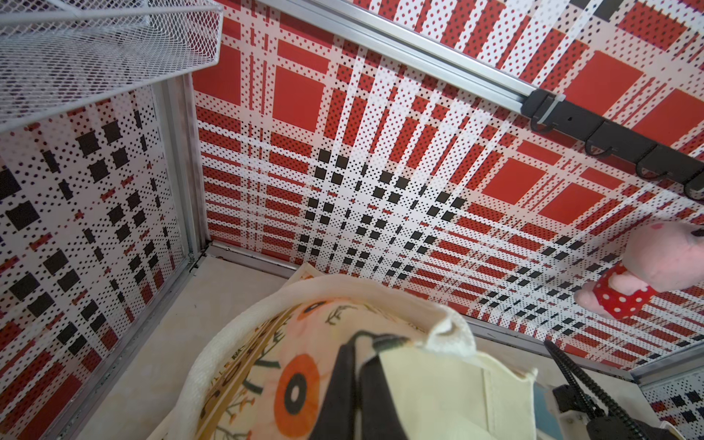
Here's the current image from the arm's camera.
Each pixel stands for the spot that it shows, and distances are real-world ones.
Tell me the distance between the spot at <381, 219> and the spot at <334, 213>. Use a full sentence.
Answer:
The estimated distance from the spot at <334, 213> to the spot at <381, 219> is 9.5 centimeters.
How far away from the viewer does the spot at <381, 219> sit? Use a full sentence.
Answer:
The photo places the spot at <381, 219> at a depth of 49.3 centimeters.
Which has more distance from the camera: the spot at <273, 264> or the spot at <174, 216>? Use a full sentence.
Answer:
Checking the spot at <174, 216> against the spot at <273, 264>, the farther from the camera turns out to be the spot at <273, 264>.
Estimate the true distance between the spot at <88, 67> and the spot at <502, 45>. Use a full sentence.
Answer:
Going straight from the spot at <88, 67> to the spot at <502, 45> covers 39.4 centimeters.
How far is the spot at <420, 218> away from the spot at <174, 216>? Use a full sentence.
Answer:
The real-world distance between the spot at <420, 218> and the spot at <174, 216> is approximately 46.8 centimeters.
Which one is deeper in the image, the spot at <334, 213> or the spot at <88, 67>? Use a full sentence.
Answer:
Between the spot at <88, 67> and the spot at <334, 213>, the one lying at greater depth is the spot at <334, 213>.
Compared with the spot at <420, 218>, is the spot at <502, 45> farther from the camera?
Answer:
no
